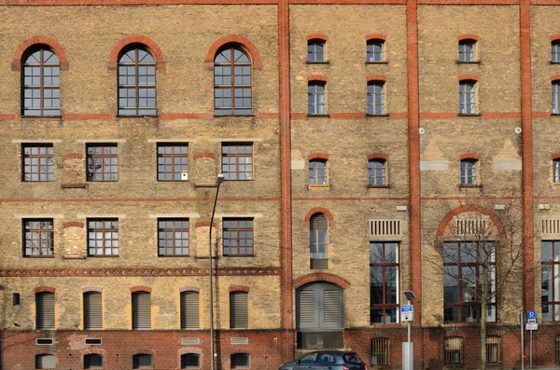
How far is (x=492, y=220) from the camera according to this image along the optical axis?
3594 centimetres

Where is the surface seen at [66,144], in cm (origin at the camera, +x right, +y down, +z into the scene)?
(-1011, -190, 3562)

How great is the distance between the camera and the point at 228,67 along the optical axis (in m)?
36.6

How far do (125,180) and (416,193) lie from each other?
13.8 m

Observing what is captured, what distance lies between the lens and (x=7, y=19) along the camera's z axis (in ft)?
118

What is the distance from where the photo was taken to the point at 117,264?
35312mm

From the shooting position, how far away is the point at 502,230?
35750 mm

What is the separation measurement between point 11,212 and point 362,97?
57.3 ft

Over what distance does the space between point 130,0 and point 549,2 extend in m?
20.3

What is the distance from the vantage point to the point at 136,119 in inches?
1407

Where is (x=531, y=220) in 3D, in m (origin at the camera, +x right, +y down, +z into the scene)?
(12.01, 1.69, 35.91)

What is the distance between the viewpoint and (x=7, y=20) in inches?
1416

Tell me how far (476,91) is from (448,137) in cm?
271

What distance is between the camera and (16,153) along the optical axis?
35.5m

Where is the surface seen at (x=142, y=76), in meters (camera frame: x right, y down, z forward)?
(-6.67, -5.24, 36.41)

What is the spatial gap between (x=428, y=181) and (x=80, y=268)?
1701 centimetres

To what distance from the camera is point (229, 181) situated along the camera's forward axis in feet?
117

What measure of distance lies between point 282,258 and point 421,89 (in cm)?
1054
